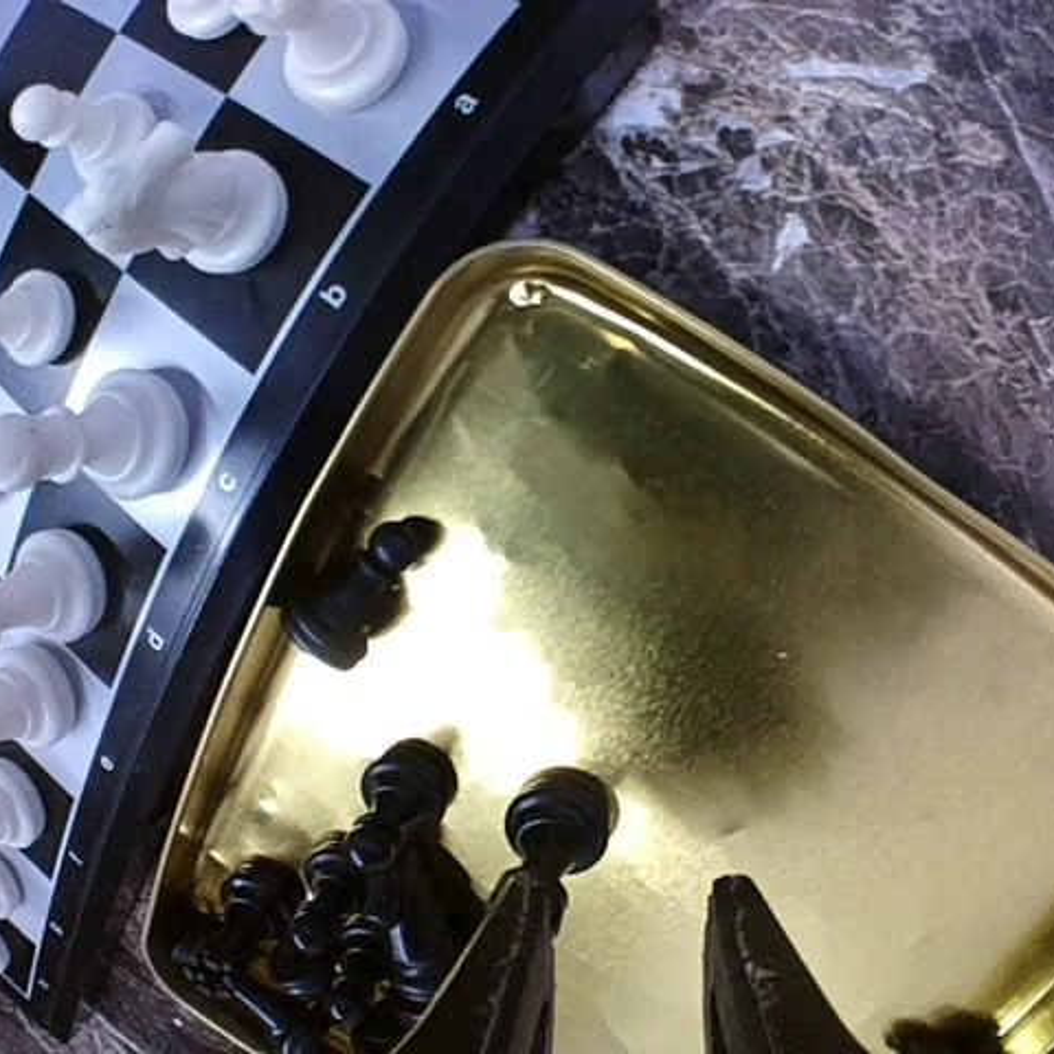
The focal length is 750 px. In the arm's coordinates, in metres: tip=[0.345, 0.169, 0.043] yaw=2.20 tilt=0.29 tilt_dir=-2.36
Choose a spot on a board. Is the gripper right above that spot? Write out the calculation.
Board: pixel (273, 350)
Spot straight below the gripper: (636, 808)
Offset right in the image ≈ -0.051 m
Offset up in the image ≈ 0.076 m
Image right, in the arm's axes = (cos(yaw), sin(yaw)) = (cos(2.20), sin(2.20)) = (-0.589, 0.808)
Image up, in the arm's axes = (-sin(yaw), cos(yaw)) = (-0.808, -0.589)
Move = offset right * image right + offset up * image up = -0.051 * (-0.589, 0.808) + 0.076 * (-0.808, -0.589) = (-0.031, -0.086) m
New position = tip + move = (0.345, 0.169) + (-0.031, -0.086) = (0.314, 0.083) m
Distance to move = sqrt((-0.031)^2 + (-0.086)^2) = 0.091 m
Lined up (within 0.02 m)? 0.091 >= 0.02, so no
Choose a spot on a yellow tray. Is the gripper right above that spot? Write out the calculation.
Yellow tray: pixel (692, 593)
Spot straight below the gripper: (636, 808)
Offset right in the image ≈ 0.008 m
Offset up in the image ≈ 0.039 m
Image right, in the arm's axes = (cos(yaw), sin(yaw)) = (cos(2.20), sin(2.20)) = (-0.589, 0.808)
Image up, in the arm's axes = (-sin(yaw), cos(yaw)) = (-0.808, -0.589)
Move = offset right * image right + offset up * image up = 0.008 * (-0.589, 0.808) + 0.039 * (-0.808, -0.589) = (-0.036, -0.017) m
New position = tip + move = (0.345, 0.169) + (-0.036, -0.017) = (0.309, 0.152) m
Distance to move = sqrt((-0.036)^2 + (-0.017)^2) = 0.040 m
Lined up (within 0.02 m)? 0.040 >= 0.02, so no
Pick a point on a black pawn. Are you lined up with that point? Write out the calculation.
Black pawn: pixel (354, 602)
Spot straight below the gripper: (636, 808)
Offset right in the image ≈ -0.043 m
Offset up in the image ≈ 0.038 m
Image right, in the arm's axes = (cos(yaw), sin(yaw)) = (cos(2.20), sin(2.20)) = (-0.589, 0.808)
Image up, in the arm's axes = (-sin(yaw), cos(yaw)) = (-0.808, -0.589)
Move = offset right * image right + offset up * image up = -0.043 * (-0.589, 0.808) + 0.038 * (-0.808, -0.589) = (-0.005, -0.057) m
New position = tip + move = (0.345, 0.169) + (-0.005, -0.057) = (0.340, 0.112) m
Distance to move = sqrt((-0.005)^2 + (-0.057)^2) = 0.057 m
Lined up (within 0.02 m)? 0.057 >= 0.02, so no
